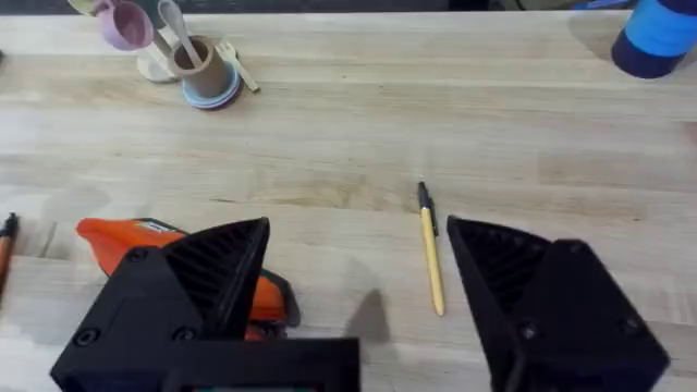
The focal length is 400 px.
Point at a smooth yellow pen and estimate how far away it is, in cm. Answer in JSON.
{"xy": [432, 261], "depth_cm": 41.2}
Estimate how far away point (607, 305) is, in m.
0.113
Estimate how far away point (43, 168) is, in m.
0.538
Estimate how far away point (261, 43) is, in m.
0.588
